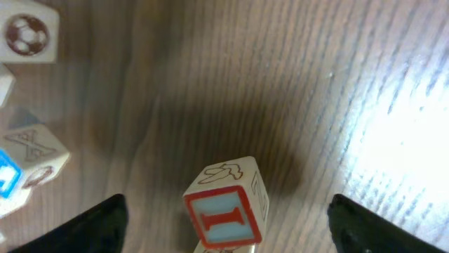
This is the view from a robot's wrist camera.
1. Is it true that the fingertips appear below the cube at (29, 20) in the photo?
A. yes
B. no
A
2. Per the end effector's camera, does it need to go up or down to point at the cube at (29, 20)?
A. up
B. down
A
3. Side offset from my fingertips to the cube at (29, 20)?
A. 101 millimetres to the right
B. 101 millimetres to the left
B
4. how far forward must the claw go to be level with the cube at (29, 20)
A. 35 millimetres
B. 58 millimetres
B
